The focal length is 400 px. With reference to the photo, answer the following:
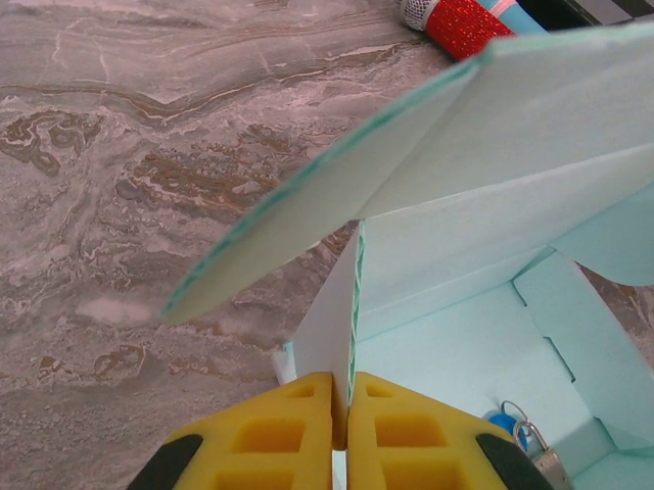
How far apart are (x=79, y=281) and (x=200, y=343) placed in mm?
68

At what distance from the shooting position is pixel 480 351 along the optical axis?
21.1 centimetres

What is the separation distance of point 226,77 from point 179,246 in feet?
0.446

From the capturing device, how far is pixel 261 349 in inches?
7.72

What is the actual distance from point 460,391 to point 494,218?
11.6 cm

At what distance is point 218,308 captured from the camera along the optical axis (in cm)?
20.2

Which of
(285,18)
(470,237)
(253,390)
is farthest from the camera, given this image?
(285,18)

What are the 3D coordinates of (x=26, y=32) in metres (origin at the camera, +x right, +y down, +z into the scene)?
(-0.206, -0.144, 0.267)

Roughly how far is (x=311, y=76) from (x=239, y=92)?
56 mm

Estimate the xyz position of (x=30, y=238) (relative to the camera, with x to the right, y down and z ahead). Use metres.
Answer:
(-0.154, -0.004, 0.202)

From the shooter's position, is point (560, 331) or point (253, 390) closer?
point (253, 390)

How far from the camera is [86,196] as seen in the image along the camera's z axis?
0.218 metres

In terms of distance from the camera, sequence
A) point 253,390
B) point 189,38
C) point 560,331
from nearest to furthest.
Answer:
1. point 253,390
2. point 560,331
3. point 189,38

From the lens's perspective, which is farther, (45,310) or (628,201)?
(45,310)

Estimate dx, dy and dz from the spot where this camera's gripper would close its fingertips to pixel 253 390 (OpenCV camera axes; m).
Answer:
(-0.038, 0.033, 0.094)

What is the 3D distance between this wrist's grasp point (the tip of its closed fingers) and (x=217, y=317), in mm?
122

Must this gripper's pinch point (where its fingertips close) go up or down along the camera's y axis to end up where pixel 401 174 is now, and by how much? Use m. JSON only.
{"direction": "up", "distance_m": 0.047}

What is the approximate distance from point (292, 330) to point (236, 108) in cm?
15.5

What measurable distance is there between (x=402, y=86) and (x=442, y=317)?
18.6 centimetres

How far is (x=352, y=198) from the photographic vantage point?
0.231 feet

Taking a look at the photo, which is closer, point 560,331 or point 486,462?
point 486,462

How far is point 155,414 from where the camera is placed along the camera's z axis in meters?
0.175

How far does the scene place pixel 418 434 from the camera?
71mm

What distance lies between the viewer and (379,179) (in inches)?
2.68

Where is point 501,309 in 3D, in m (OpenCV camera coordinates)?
(0.095, 0.036, 0.225)

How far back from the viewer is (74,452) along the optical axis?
0.534 feet

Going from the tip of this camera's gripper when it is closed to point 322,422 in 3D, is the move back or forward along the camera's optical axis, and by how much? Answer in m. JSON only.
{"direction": "back", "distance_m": 0.026}
